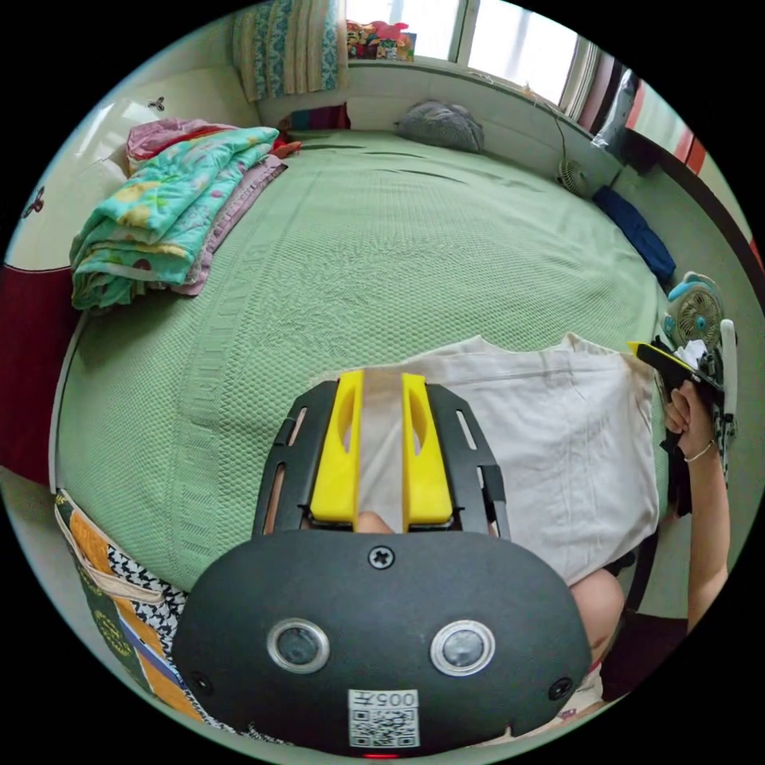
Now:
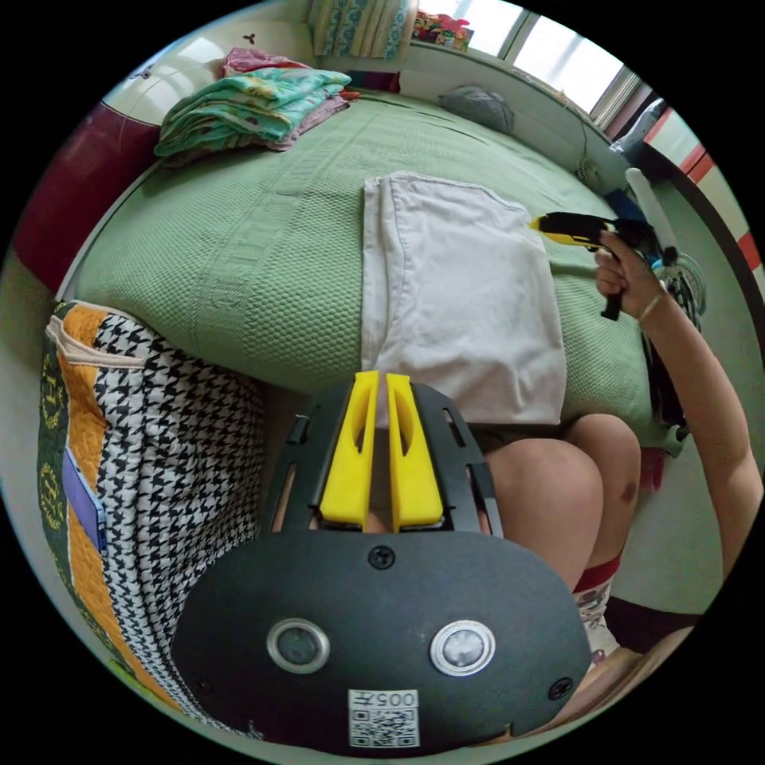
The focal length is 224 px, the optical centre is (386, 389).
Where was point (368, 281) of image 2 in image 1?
hidden
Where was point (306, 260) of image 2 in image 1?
hidden
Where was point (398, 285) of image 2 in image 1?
hidden
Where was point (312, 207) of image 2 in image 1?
[235, 453]
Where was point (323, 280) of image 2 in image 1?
hidden
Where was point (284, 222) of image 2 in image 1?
[213, 483]
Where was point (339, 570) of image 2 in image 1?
on the gripper
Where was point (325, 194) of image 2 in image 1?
[243, 424]
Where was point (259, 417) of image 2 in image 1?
hidden
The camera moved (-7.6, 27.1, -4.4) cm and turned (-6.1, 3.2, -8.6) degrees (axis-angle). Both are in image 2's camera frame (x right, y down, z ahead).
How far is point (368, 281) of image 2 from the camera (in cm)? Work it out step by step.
In image 1: hidden, so can't triangulate
Depth by eye ≈ 23.0 cm
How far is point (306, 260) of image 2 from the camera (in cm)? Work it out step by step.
In image 1: hidden, so can't triangulate
Depth by eye ≈ 22.3 cm
